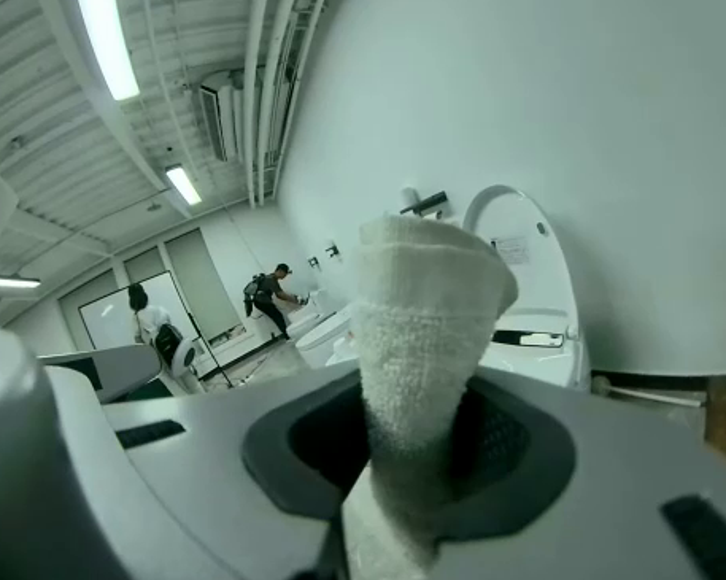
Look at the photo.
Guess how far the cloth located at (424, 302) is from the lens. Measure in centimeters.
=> In this image, the depth of the cloth located at (424, 302) is roughly 7.5 cm.
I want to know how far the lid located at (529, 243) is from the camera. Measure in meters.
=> The lid located at (529, 243) sits 0.636 m from the camera.
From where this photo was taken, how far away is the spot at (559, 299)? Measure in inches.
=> The distance between the lens and the spot at (559, 299) is 24.3 in.
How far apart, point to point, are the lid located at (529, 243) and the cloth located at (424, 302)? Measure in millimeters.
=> As the crow flies, the lid located at (529, 243) to the cloth located at (424, 302) is 767 mm.
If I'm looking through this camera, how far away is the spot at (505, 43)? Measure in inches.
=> The range from the camera to the spot at (505, 43) is 17.1 in.
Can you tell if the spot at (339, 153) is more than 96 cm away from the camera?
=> yes
